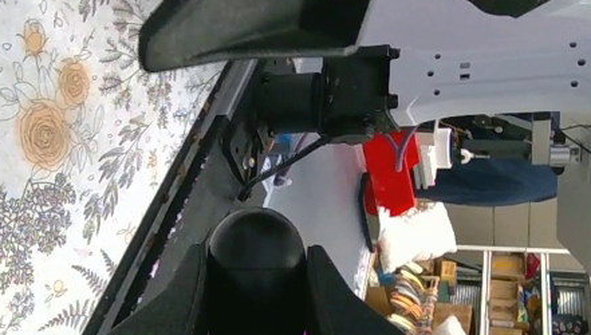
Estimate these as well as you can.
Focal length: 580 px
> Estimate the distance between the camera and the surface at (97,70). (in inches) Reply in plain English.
Relative to the camera, the surface at (97,70) sits at a depth of 14.9 in.
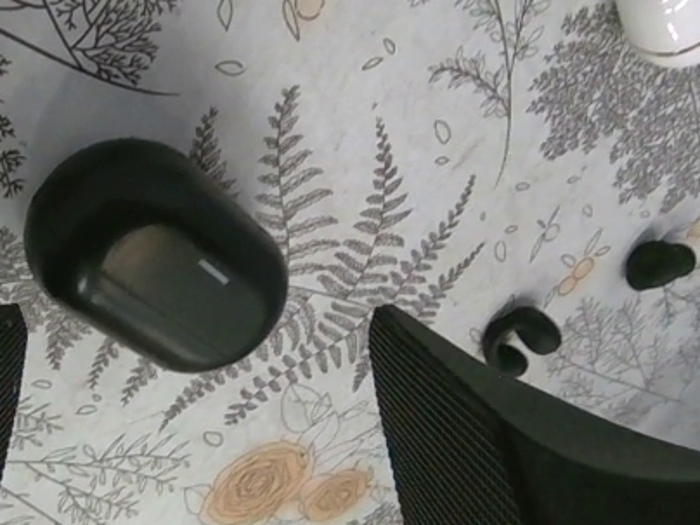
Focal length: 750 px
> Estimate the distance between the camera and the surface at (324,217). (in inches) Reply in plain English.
Relative to the camera, the surface at (324,217) sits at a depth of 7.6 in.
